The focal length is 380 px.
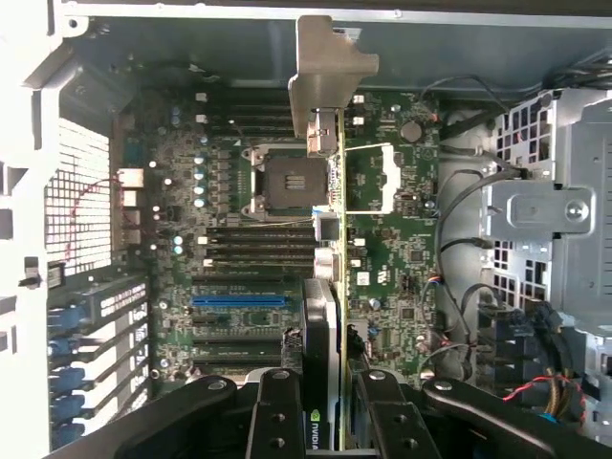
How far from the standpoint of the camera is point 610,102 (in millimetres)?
251

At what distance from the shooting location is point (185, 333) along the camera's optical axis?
0.37 m

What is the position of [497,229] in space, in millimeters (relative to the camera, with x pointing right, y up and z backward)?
(153, 3, -298)

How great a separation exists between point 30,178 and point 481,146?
0.39 meters

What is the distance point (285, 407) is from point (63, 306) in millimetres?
230

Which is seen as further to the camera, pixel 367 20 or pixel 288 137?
pixel 288 137

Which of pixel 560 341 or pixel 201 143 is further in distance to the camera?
pixel 201 143

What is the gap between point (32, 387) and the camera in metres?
0.22

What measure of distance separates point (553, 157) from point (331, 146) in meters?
0.25

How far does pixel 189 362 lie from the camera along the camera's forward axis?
37.5 cm

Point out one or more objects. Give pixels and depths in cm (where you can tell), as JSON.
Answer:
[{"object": "motherboard", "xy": [229, 191], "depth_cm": 36.8}, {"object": "gpu", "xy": [330, 239]}, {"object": "CPU socket", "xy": [287, 183], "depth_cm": 36.9}]

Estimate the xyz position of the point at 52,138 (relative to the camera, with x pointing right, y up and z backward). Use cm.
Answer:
(-15.7, 5.9, -23.0)

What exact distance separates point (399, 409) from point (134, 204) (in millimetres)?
315

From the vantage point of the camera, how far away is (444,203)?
0.38 meters

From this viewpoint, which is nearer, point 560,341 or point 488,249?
point 560,341

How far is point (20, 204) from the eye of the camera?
8.51 inches

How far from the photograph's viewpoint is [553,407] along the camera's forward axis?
0.974ft

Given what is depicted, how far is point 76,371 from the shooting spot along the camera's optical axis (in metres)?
0.26
